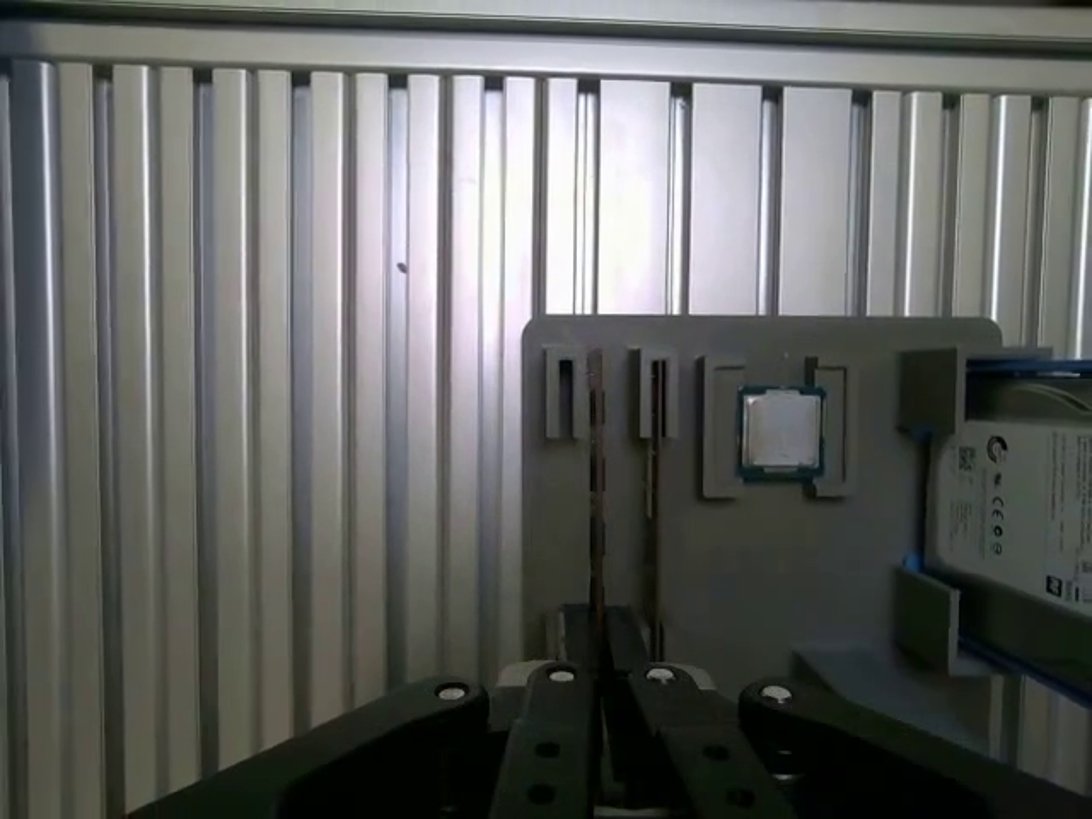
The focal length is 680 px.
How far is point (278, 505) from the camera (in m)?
0.283
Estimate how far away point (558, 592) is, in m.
0.284
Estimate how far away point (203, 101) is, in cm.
27.7
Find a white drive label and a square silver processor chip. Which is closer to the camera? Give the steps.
White drive label: at (1014, 482), depth ≈ 23.4 cm
Square silver processor chip: at (782, 418), depth ≈ 27.0 cm
Compare the depths: 23.4 < 27.0
Closer to the camera: white drive label
